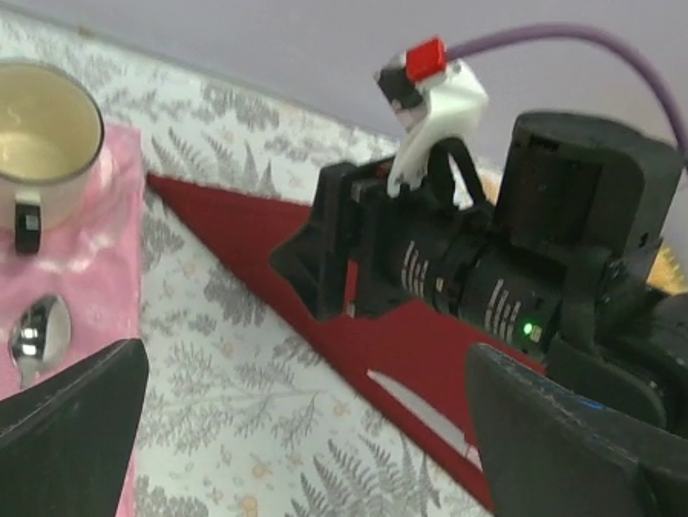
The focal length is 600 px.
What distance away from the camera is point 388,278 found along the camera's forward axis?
359 millimetres

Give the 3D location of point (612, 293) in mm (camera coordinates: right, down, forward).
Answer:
(118, 16, 272)

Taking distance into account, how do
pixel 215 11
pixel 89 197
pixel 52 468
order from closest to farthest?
pixel 52 468 < pixel 89 197 < pixel 215 11

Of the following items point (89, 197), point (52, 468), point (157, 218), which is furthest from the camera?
point (157, 218)

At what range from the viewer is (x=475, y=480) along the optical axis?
533 millimetres

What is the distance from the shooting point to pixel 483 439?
0.135m

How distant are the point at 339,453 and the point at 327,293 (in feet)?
0.589

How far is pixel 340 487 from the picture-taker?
472 millimetres

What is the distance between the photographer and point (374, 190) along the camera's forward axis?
33.3 cm

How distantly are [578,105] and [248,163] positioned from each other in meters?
0.374

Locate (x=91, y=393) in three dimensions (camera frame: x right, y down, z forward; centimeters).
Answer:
(-4.8, 2.6, 11.0)

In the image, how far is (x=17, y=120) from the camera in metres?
0.390

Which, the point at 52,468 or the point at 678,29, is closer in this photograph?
the point at 52,468

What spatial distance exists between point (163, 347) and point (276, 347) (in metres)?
0.095

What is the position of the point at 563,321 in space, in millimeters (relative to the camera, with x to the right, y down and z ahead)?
(98, 28, 274)

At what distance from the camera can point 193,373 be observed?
17.60 inches

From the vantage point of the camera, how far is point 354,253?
14.05 inches

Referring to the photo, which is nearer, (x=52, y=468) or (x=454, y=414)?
(x=52, y=468)

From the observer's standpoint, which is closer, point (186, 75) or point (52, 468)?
point (52, 468)

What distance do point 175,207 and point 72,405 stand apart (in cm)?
40.9

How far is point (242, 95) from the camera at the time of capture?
1.921ft

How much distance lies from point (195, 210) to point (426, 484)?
1.004 ft

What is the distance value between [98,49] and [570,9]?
42.4cm
